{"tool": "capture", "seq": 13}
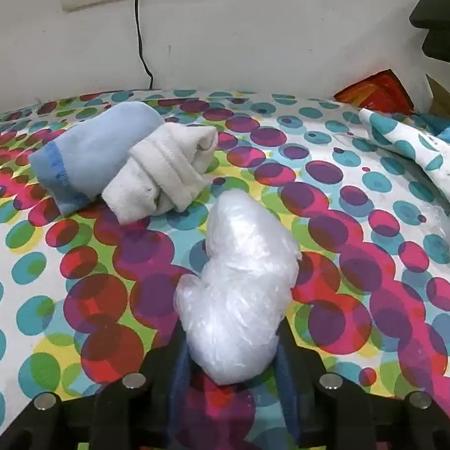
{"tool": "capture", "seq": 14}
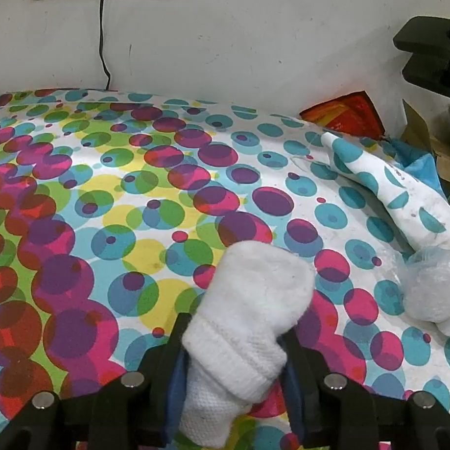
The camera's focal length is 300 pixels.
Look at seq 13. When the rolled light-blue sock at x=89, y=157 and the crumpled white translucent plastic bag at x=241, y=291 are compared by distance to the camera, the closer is the crumpled white translucent plastic bag.
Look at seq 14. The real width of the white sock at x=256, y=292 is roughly 3.3 cm.
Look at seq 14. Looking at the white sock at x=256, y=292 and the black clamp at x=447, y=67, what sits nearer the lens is the white sock.
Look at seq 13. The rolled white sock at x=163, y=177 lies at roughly 15.0 cm from the camera.
